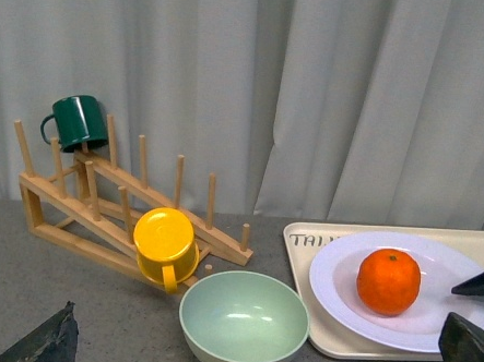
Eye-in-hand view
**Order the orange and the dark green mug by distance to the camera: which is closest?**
The orange

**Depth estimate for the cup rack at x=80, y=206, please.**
Around 22.8 inches

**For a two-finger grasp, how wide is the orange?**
Around 2.7 inches

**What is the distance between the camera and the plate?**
Around 20.6 inches

